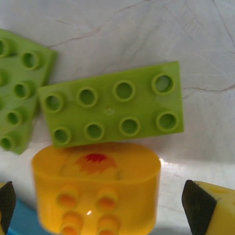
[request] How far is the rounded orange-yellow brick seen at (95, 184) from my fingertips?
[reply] Approx. 16mm
